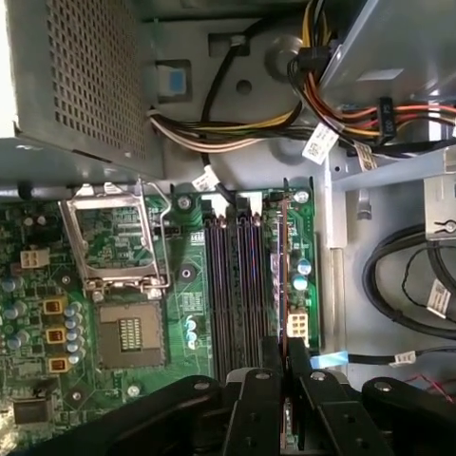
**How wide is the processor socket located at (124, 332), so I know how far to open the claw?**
1.6in.

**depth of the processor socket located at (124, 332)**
9.2in.

